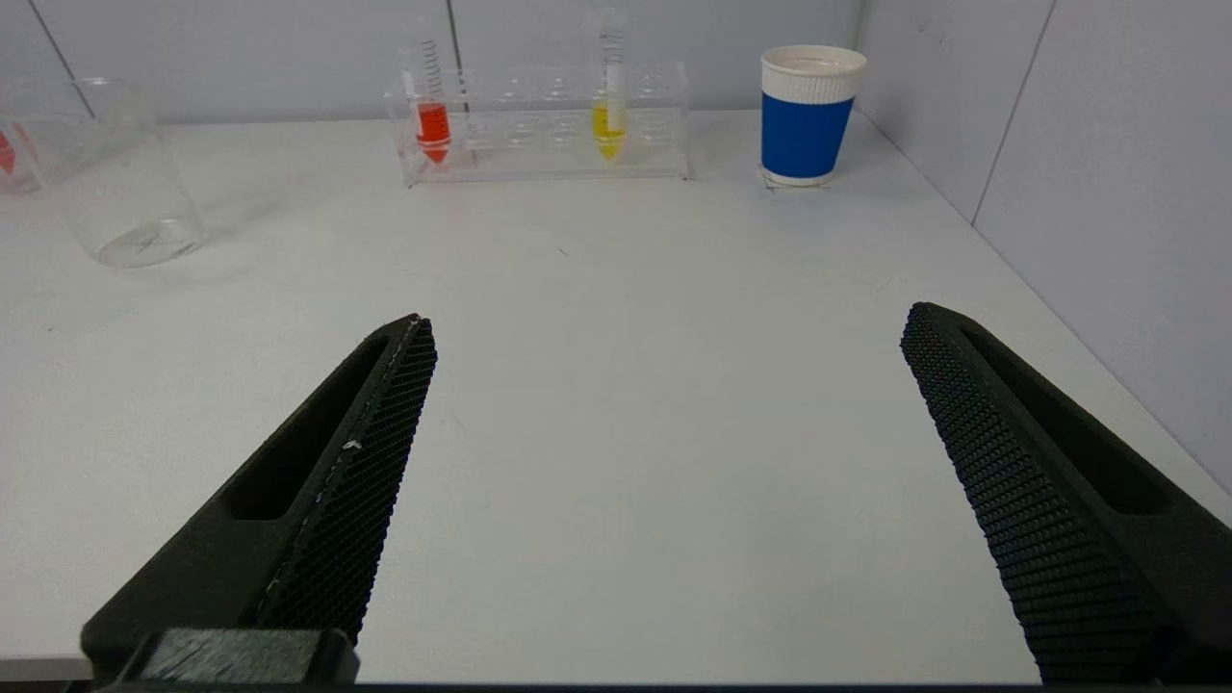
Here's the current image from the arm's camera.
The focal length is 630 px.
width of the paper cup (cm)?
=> 6.3 centimeters
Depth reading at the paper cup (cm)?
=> 44.1 centimeters
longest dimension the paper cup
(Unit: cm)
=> 10.7 centimeters
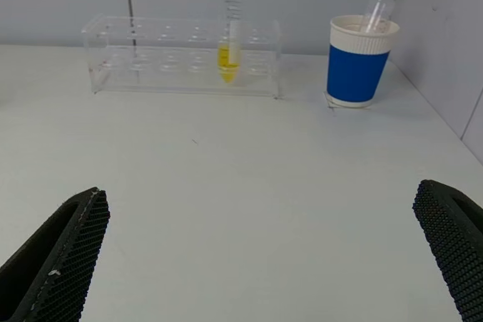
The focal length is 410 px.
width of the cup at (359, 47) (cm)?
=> 6.3 centimeters
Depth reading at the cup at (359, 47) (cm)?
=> 44.9 centimeters
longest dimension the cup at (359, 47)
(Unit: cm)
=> 10.9 centimeters
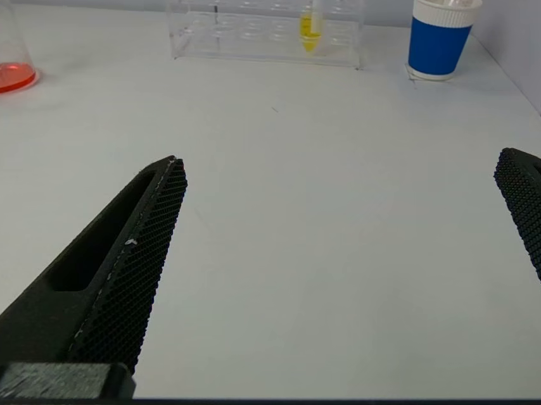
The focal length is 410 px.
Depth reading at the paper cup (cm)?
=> 45.5 centimeters
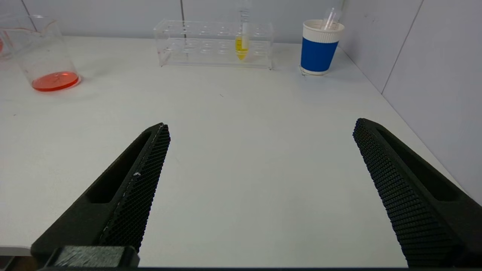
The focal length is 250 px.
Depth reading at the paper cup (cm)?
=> 45.0 centimeters
